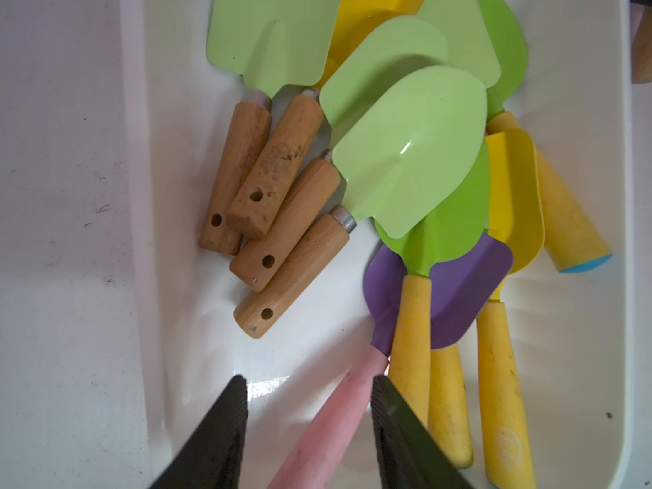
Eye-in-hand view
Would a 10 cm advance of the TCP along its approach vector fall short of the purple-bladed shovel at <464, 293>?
no
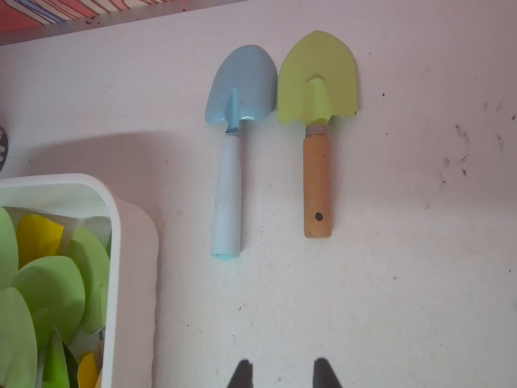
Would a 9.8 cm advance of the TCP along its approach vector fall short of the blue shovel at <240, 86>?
yes
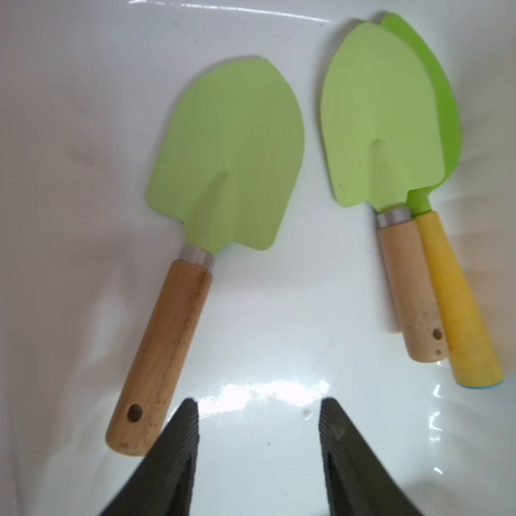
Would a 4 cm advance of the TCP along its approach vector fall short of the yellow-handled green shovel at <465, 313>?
yes
